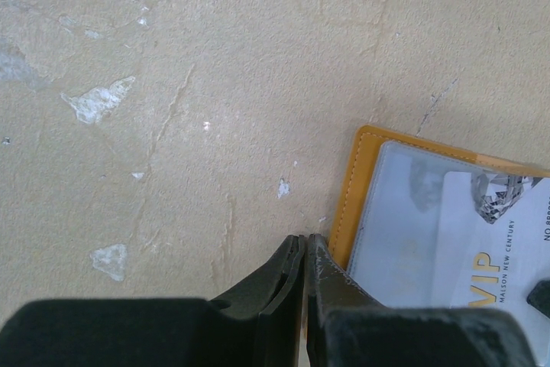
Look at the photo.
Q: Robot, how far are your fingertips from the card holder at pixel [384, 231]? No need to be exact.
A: about 0.04m
